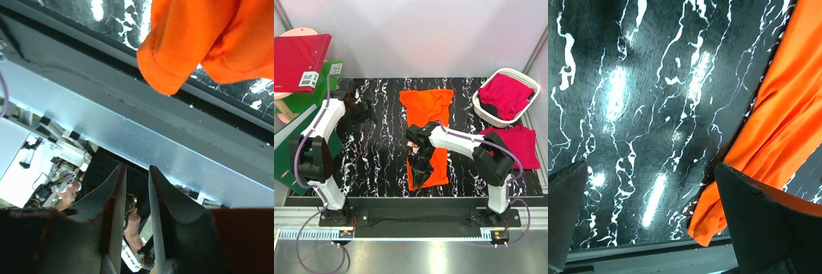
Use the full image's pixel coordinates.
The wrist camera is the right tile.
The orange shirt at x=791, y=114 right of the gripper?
Yes
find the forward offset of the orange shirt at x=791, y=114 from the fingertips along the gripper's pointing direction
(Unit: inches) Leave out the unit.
5.7
